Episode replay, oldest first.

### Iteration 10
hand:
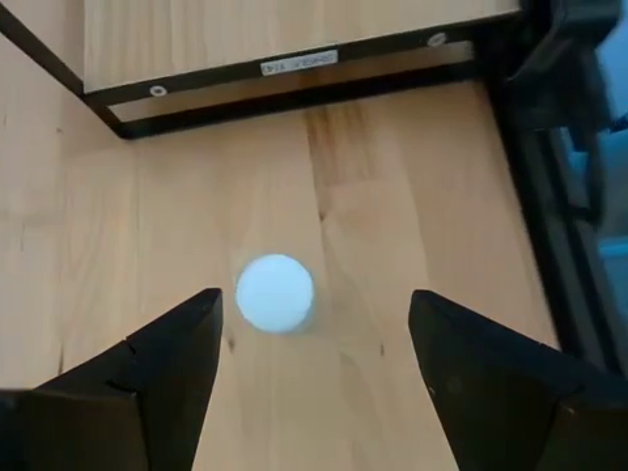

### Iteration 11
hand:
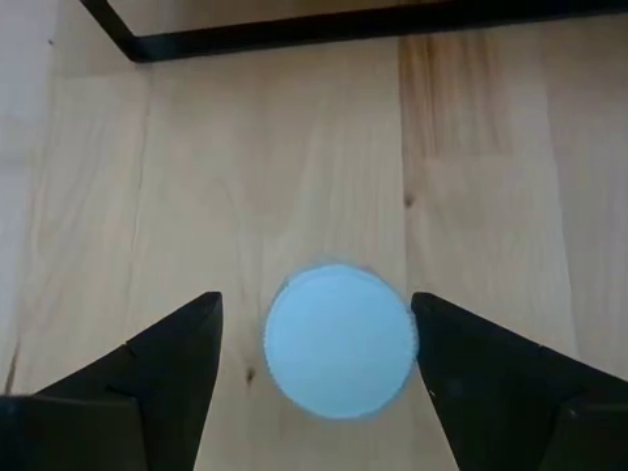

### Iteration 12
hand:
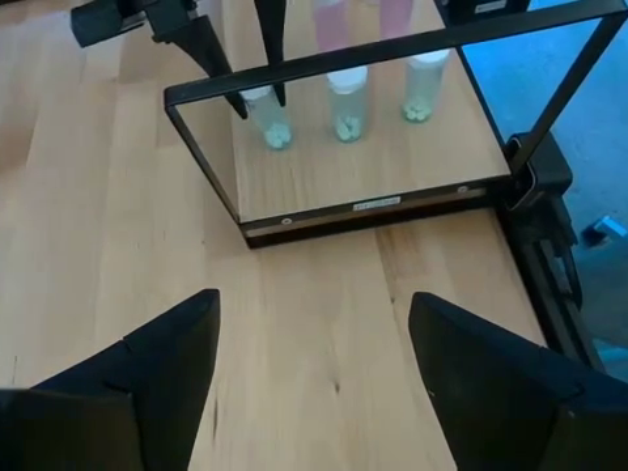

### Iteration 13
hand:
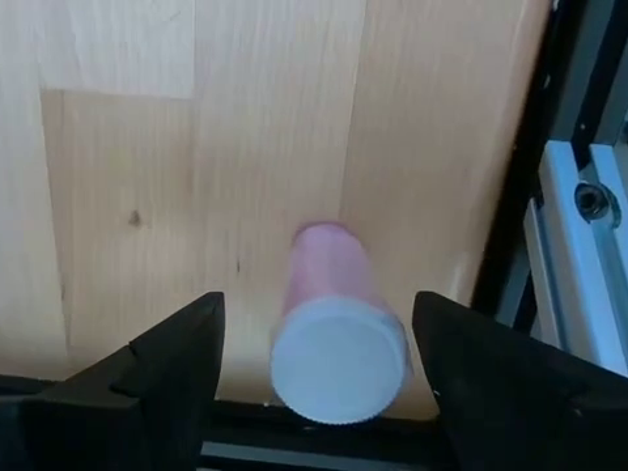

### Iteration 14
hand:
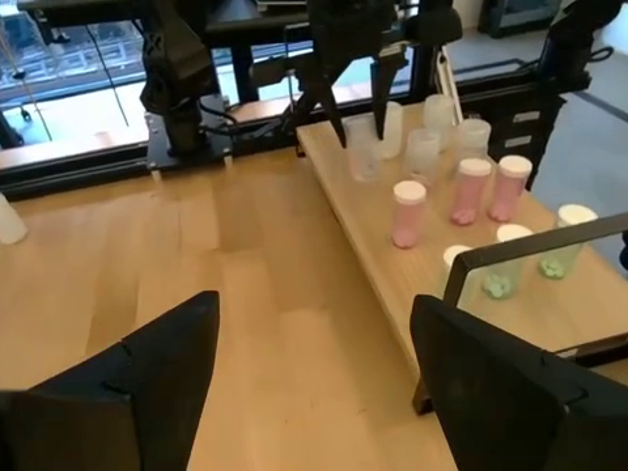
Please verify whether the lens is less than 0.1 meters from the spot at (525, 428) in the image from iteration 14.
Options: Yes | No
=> Yes
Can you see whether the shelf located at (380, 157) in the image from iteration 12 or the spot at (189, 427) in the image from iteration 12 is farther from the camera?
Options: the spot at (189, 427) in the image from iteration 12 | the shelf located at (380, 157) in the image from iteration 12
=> the shelf located at (380, 157) in the image from iteration 12
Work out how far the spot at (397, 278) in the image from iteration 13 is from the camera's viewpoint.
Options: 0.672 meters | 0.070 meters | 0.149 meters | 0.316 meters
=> 0.149 meters
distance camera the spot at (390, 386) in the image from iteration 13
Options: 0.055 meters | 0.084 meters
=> 0.084 meters
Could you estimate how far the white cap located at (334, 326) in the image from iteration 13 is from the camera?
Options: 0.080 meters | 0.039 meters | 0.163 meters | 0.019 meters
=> 0.080 meters
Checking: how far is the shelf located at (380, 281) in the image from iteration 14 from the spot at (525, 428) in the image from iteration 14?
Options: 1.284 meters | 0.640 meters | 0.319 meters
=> 0.319 meters
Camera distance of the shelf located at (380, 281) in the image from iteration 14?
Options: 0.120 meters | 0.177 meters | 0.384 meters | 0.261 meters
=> 0.384 meters
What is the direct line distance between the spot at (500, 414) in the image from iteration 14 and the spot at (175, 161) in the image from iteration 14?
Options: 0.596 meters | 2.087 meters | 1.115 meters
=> 0.596 meters
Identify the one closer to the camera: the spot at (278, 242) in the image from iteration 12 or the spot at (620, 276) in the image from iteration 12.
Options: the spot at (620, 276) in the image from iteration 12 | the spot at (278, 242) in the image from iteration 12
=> the spot at (278, 242) in the image from iteration 12
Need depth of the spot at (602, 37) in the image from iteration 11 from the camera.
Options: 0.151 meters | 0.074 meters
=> 0.151 meters
